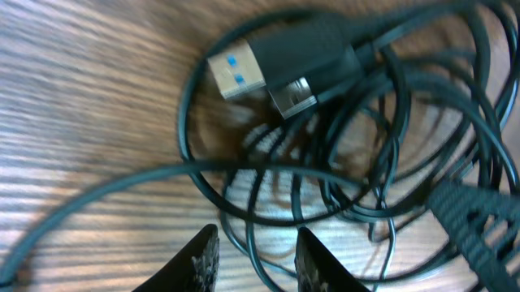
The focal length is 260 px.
the small connector located at (233, 65) relative to gripper:
Left by 1 cm, up by 6 cm, forward by 1 cm
